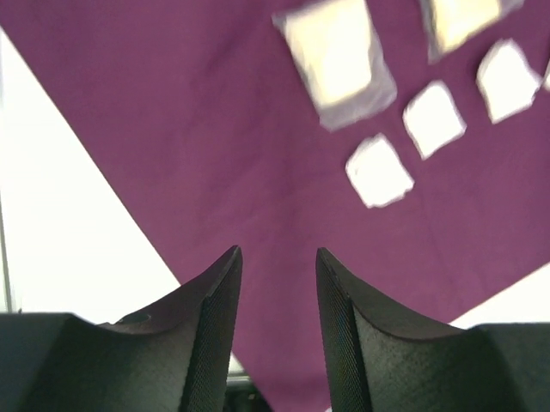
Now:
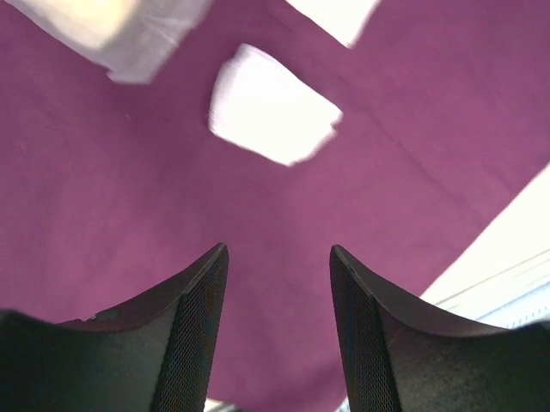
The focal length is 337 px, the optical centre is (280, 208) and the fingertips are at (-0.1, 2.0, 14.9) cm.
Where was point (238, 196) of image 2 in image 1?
[334, 211]
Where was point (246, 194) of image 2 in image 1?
[338, 212]
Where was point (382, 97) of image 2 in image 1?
[431, 192]
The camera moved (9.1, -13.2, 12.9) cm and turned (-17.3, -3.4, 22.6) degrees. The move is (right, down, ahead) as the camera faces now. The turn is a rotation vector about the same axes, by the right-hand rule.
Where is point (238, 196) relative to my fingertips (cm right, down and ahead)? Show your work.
Same point in image 1: (334, 211)
Lens distortion: small
Without the rotation = (334, 211) rotated by (17.3, 3.4, -22.6) degrees = (334, 81)
Parallax in y = 81 - 196 = -115 px
Pixels from centre = 81 - 208 = -127 px
Depth = (focal length * move down - pixels from centre * move ahead) / parallax = (337 * (-13.2) - (-127) * 12.9) / (-115) = (-4448.4 - (-1638.3)) / (-115) = -2810.1 / (-115) = 24.4 cm
Right of the camera = (x - centre x) * depth / focal length = (238 - 280) * 24.4 / 337 = -3.0 cm
Down from the camera = (y - centre y) * depth / focal length = (196 - 208) * 24.4 / 337 = -0.9 cm
From the fingertips = (right, down, depth) - fingertips = (-3.0, -0.9, 24.4) - (-0.1, 2.0, 14.9) = (-2.9, -2.9, 9.5) cm
Between the fingers? no
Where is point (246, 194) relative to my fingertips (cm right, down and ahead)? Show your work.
Same point in image 1: (338, 212)
Lens distortion: small
Without the rotation = (338, 212) rotated by (17.3, 3.4, -22.6) degrees = (338, 81)
Parallax in y = 81 - 194 = -113 px
Pixels from centre = 81 - 208 = -127 px
Depth = (focal length * move down - pixels from centre * move ahead) / parallax = (337 * (-13.2) - (-127) * 12.9) / (-113) = (-4448.4 - (-1638.3)) / (-113) = -2810.1 / (-113) = 24.9 cm
Right of the camera = (x - centre x) * depth / focal length = (246 - 280) * 24.9 / 337 = -2.5 cm
Down from the camera = (y - centre y) * depth / focal length = (194 - 208) * 24.9 / 337 = -1.0 cm
From the fingertips = (right, down, depth) - fingertips = (-2.5, -1.0, 24.9) - (-0.1, 2.0, 14.9) = (-2.4, -3.0, 10.0) cm
Between the fingers? no
